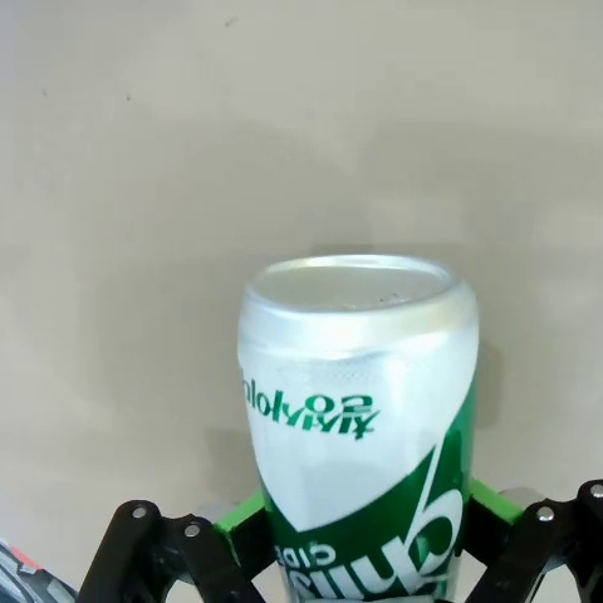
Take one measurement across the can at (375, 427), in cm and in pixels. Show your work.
Real span ≈ 4.2 cm
Edges: (250, 427), (471, 427)
Span in pixels = 471 − 250 = 221 px
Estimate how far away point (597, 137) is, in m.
0.095
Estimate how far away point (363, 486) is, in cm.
7.7
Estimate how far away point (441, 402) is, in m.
0.076
